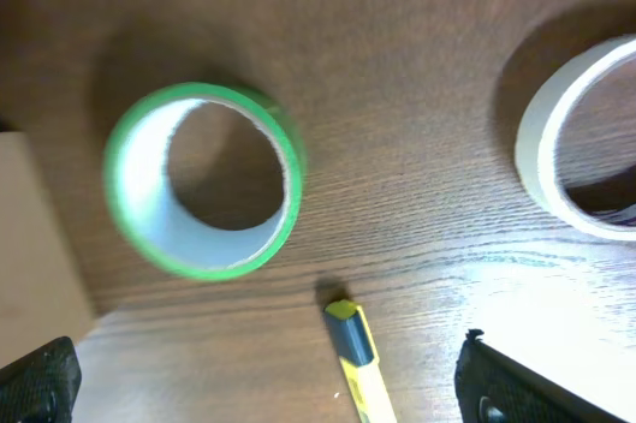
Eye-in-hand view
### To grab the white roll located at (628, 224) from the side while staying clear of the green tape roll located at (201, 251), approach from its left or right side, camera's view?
right

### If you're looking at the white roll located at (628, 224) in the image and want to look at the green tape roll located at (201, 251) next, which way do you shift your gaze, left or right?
left

